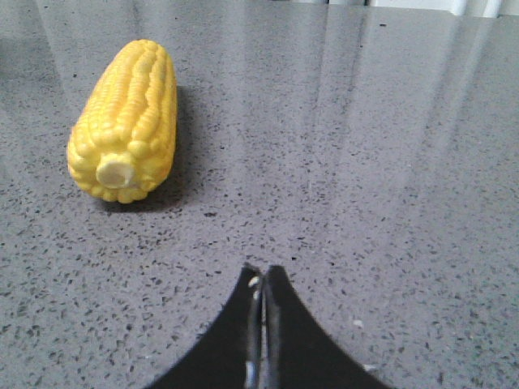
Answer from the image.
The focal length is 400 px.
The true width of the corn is 0.054 metres.
